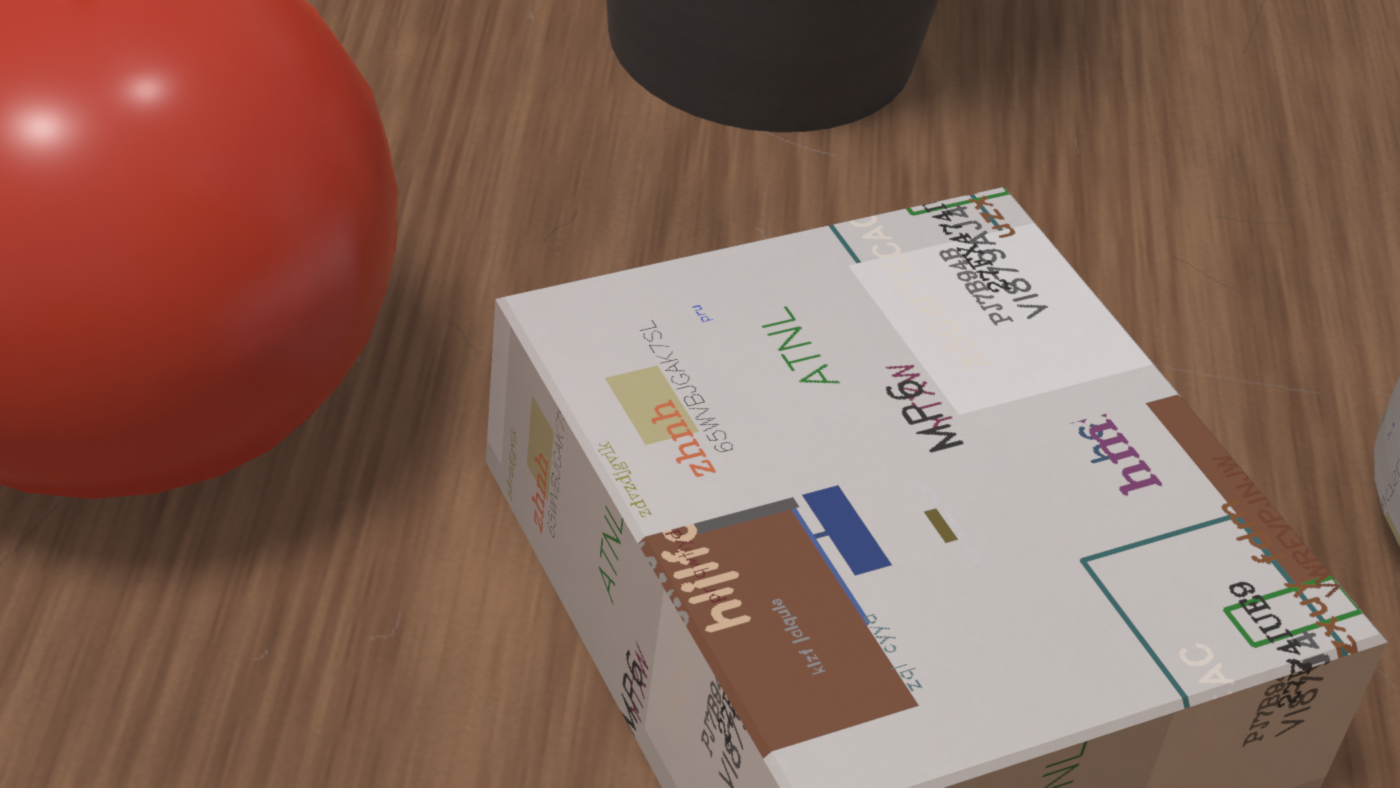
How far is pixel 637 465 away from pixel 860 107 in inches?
4.52

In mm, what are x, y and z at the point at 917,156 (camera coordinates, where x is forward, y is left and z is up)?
(355, -33, 36)

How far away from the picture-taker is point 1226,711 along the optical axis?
247 millimetres

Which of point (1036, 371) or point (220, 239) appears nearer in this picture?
point (220, 239)

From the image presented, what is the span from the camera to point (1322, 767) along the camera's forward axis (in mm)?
267

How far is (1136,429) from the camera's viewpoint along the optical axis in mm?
272

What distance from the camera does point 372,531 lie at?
28.7cm

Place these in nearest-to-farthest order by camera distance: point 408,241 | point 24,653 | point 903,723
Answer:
point 903,723 → point 24,653 → point 408,241

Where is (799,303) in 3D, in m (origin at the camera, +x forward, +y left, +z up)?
(0.282, -0.012, 0.011)

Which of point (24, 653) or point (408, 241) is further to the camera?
point (408, 241)

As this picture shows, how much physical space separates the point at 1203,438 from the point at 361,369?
0.109m

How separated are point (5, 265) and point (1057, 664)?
11.7cm

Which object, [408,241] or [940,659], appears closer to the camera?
[940,659]

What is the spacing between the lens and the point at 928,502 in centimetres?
26.0

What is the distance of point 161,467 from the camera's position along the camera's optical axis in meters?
0.263

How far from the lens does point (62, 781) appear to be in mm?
256

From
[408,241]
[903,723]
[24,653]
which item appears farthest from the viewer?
[408,241]

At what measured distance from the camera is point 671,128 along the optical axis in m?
0.353

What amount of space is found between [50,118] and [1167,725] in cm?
13.2

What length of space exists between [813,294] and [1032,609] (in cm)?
5.3

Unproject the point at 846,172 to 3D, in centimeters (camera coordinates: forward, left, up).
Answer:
(35.0, -2.2, 3.3)

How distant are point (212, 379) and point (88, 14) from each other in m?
0.041

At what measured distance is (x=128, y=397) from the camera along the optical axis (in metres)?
0.253
